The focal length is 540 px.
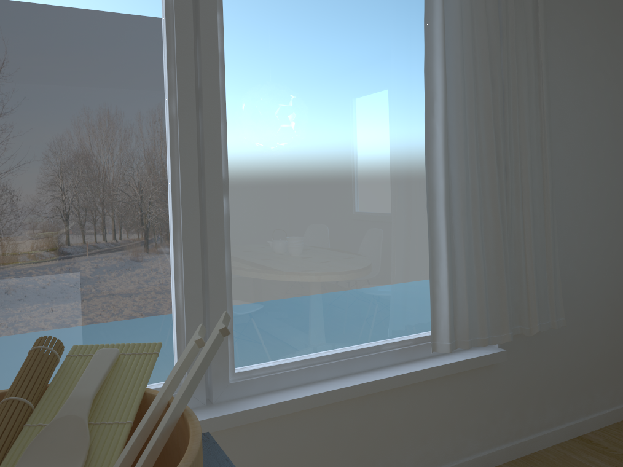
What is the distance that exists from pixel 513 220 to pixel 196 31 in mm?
1583

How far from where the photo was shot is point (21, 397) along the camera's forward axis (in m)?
0.65

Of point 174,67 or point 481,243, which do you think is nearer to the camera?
point 174,67

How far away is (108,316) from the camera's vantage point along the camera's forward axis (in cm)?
184

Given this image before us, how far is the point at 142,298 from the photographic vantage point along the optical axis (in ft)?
6.19

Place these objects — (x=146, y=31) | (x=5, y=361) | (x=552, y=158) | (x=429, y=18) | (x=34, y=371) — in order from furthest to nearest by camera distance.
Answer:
(x=552, y=158)
(x=429, y=18)
(x=146, y=31)
(x=5, y=361)
(x=34, y=371)

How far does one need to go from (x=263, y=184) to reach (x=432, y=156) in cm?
74

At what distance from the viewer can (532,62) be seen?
2486 mm

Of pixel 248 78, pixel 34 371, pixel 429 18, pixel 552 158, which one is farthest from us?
pixel 552 158

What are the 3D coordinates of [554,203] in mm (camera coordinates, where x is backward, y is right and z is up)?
(-2603, 1164, 146)

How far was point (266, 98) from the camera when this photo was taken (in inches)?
80.6

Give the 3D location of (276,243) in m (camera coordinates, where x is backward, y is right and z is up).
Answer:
(-2.11, -0.14, -0.04)

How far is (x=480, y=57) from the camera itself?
2313mm

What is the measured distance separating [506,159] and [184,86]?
1433 mm

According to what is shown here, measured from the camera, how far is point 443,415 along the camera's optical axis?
2.43m

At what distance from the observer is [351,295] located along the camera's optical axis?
2.28m

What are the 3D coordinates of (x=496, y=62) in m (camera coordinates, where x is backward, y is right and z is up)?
(-2.34, 0.81, 0.75)

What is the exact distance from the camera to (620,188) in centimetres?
293

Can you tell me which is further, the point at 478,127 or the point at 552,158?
the point at 552,158

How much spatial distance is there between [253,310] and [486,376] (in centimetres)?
118

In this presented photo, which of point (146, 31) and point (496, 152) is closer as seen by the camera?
point (146, 31)

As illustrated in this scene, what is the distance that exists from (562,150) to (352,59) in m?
1.23

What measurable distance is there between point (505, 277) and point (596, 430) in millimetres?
1193
